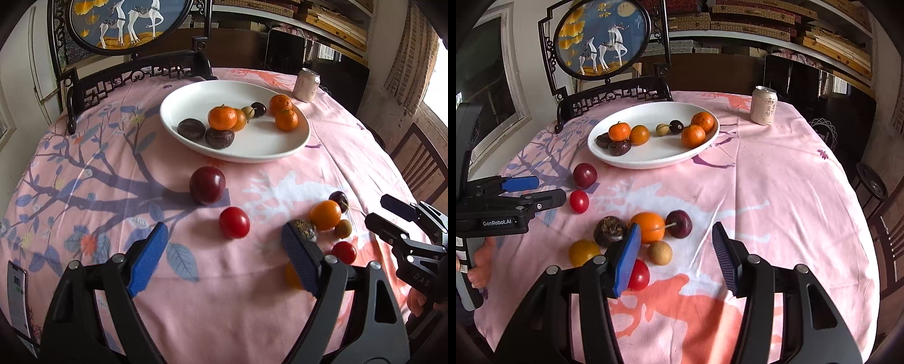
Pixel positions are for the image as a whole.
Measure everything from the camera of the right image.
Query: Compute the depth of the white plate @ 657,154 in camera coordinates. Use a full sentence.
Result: The white plate @ 657,154 appears at a camera distance of 29.0 cm.
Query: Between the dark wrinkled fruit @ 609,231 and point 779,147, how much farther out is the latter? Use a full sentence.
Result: The additional distance from the camera to point 779,147, beyond the dark wrinkled fruit @ 609,231, is 12.1 cm.
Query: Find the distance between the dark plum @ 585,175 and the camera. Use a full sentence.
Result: From where the picture was taken, the dark plum @ 585,175 is about 23.1 cm away.
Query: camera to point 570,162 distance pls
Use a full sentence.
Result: By my estimate, point 570,162 is 30.5 cm from the camera.
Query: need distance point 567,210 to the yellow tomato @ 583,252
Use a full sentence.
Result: Measured point to point, point 567,210 and the yellow tomato @ 583,252 are 10.2 cm apart.
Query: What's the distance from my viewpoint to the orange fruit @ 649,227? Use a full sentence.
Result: In this image, the depth of the orange fruit @ 649,227 is roughly 16.6 cm.
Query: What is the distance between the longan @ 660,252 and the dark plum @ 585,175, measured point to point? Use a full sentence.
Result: The estimated distance from the dark plum @ 585,175 to the longan @ 660,252 is 16.4 cm.
